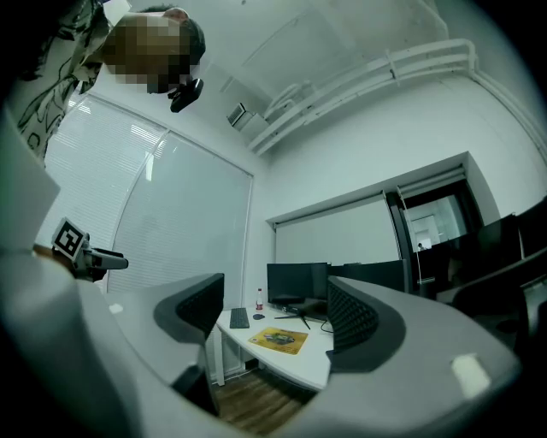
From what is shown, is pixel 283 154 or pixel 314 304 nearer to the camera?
pixel 314 304

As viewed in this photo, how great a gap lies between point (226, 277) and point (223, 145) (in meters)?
1.508

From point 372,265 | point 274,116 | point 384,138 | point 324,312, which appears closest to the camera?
point 372,265

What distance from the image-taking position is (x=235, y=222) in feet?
4.436

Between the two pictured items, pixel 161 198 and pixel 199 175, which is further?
pixel 199 175

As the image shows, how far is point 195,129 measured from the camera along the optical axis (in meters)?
1.177

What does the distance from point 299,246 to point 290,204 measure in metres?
0.479

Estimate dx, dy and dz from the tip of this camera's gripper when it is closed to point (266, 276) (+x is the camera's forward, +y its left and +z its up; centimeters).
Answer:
(131.5, 8.5, -66.1)

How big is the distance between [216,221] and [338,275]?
3.655ft

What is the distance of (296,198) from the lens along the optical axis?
1385mm

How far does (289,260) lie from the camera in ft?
4.557

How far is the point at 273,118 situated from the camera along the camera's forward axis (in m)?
1.613

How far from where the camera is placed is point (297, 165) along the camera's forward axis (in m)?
1.541

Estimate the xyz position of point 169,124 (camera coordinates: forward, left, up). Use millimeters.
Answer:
(959, 1089, 949)

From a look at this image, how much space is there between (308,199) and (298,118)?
996 millimetres

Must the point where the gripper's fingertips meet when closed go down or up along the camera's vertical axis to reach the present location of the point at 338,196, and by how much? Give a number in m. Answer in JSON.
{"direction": "up", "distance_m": 0.220}

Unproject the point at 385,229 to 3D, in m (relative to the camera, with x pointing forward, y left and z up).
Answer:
(0.830, -0.870, -0.112)

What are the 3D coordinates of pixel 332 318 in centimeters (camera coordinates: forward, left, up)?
(6.9, -3.9, -6.9)

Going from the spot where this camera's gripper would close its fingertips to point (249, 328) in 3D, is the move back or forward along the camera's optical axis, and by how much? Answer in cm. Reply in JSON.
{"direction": "forward", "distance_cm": 59.8}

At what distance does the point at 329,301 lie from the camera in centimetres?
7.5

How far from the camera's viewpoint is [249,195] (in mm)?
1580

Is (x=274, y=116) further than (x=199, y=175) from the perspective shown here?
Yes

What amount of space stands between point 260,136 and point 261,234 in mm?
1269

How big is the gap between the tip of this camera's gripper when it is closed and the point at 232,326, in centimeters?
92.3

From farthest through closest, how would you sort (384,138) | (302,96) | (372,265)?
(302,96) → (384,138) → (372,265)

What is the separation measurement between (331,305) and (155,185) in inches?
52.15

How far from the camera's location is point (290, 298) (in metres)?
0.910
